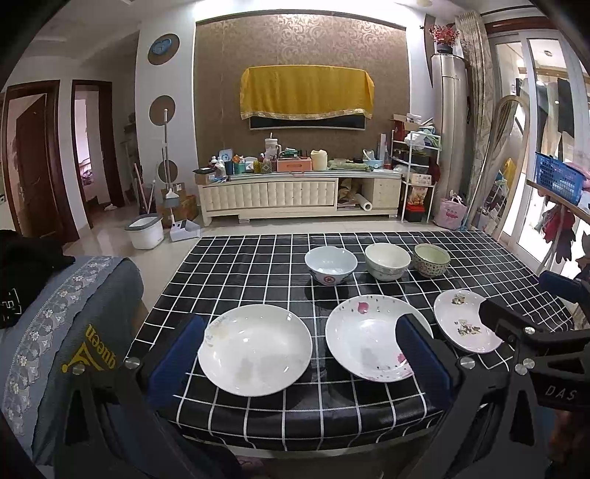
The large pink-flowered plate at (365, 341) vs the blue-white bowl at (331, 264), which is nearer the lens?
The large pink-flowered plate.
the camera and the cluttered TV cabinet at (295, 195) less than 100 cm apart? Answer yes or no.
No.
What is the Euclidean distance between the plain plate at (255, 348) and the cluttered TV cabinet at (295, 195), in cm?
156.9 cm.
